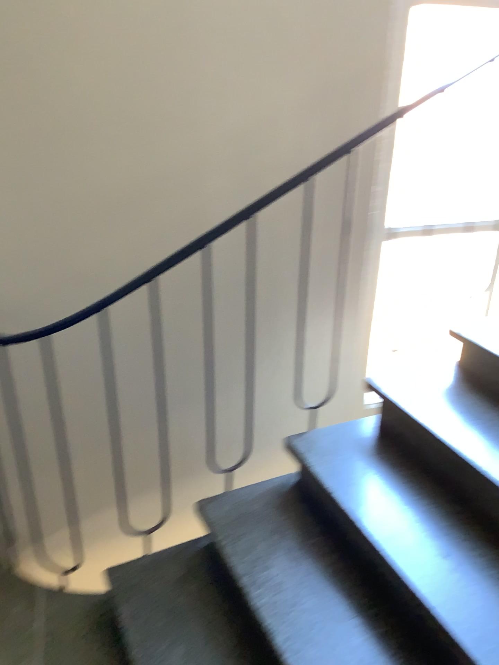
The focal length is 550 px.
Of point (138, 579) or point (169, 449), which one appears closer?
point (138, 579)

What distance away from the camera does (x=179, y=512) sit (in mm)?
2287

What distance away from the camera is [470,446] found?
159cm

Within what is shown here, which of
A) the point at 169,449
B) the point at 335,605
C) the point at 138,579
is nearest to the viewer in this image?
the point at 335,605

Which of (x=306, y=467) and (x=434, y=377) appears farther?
(x=434, y=377)

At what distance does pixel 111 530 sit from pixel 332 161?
1.64 meters

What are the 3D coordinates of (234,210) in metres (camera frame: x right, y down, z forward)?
(-0.05, -0.38, 1.85)

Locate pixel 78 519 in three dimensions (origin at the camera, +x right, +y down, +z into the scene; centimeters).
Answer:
(-66, 76, 215)

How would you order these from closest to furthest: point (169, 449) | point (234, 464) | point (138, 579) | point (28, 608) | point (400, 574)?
point (400, 574) → point (138, 579) → point (28, 608) → point (169, 449) → point (234, 464)

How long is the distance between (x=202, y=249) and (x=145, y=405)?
0.63 metres

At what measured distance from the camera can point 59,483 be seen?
2055 mm

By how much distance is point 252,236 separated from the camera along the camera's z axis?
1675 mm

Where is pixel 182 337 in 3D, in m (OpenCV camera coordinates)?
(-0.24, 0.05, 2.00)

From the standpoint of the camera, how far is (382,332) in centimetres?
206

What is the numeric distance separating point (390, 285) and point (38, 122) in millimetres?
1260

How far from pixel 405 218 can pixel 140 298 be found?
47.5 inches

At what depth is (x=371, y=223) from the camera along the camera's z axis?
7.51ft

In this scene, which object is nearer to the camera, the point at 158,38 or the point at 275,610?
the point at 275,610

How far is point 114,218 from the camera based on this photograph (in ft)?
5.76

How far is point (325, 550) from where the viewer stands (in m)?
1.63

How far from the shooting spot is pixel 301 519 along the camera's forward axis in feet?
5.70

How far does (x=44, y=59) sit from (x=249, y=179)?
0.70m

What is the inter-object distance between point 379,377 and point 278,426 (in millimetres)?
539
